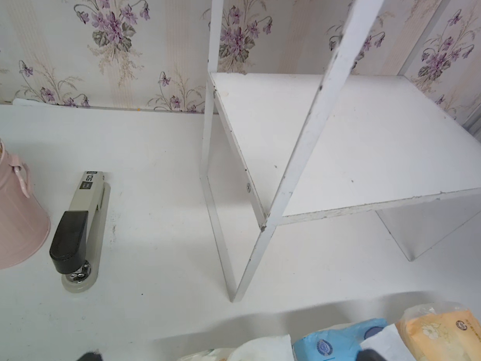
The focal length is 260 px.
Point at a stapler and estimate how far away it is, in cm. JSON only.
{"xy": [79, 235], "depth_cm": 28.0}
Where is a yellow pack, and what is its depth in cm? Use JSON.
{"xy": [457, 353], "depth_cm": 28.9}
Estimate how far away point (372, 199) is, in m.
0.221
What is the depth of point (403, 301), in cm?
35.7
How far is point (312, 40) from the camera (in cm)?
49.9
